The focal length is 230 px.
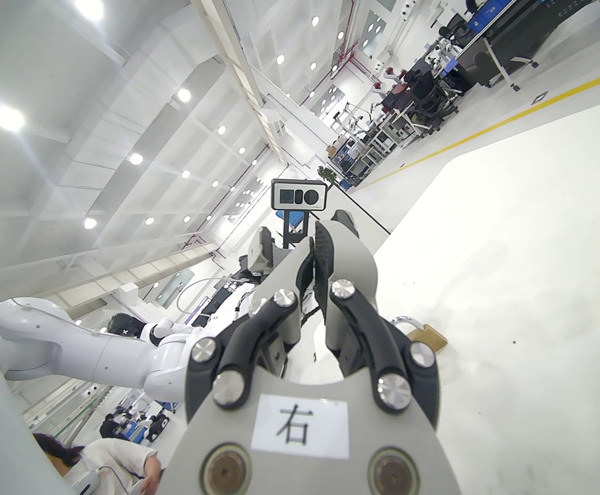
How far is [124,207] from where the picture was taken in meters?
3.624

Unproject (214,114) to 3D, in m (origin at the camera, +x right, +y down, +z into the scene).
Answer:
(-1.651, -2.329, 4.289)

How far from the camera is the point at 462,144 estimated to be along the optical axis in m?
2.539

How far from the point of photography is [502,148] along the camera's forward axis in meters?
0.401

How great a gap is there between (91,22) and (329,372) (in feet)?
10.799

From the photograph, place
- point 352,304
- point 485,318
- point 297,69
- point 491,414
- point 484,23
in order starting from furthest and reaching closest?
1. point 297,69
2. point 484,23
3. point 485,318
4. point 491,414
5. point 352,304

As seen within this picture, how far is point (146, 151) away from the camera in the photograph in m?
3.416

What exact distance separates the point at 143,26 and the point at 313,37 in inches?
146.64

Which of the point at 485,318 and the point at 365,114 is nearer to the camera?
the point at 485,318

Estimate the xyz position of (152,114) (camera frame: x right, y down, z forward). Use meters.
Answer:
(-2.026, -1.650, 2.966)

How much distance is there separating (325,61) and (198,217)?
16.192ft

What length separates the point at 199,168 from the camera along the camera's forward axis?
464.6 cm

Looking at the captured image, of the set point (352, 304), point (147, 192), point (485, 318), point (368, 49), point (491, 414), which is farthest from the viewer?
point (368, 49)

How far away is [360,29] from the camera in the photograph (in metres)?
5.289

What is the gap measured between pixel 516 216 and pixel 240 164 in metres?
6.267

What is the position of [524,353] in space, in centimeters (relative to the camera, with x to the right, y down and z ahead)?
(19.1, 10.2, 17.2)

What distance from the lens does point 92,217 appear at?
3.287 metres

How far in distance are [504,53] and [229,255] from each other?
6108mm

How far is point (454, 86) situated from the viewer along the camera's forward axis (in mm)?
3904

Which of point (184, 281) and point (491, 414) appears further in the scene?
point (184, 281)

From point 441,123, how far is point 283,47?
10.710 ft

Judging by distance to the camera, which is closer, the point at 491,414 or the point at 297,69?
the point at 491,414

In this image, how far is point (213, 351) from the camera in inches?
2.70
